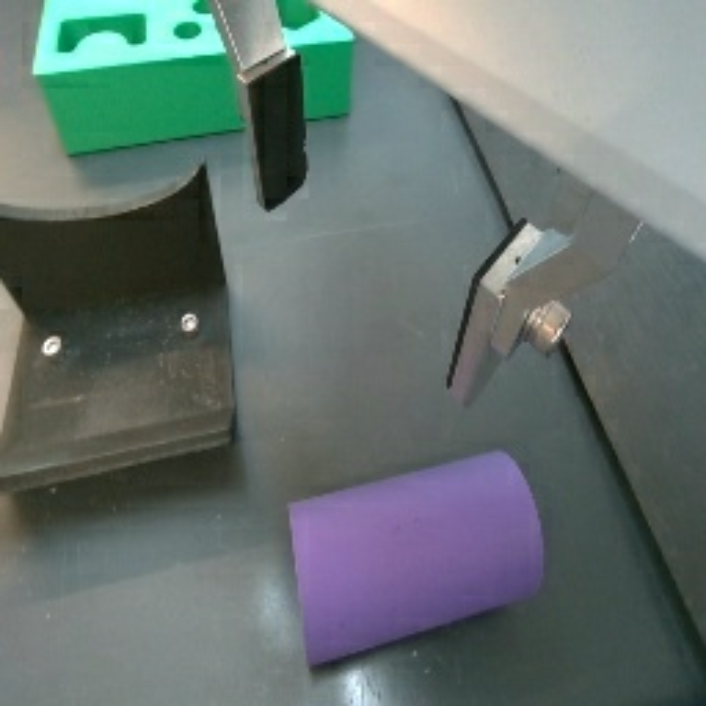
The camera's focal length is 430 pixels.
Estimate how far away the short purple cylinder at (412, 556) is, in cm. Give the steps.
Real size ≈ 9.8 cm
Opposite edges: (297, 585), (538, 525)
Size in the image = √((538 - 297)² + (585 - 525)²) = 248 px
Distance from the camera = focal length · real size / size in the image = 430 · 9.8 / 248 = 17.0 cm
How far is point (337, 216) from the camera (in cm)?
31.7
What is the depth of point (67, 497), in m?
0.216
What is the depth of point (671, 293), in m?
0.231
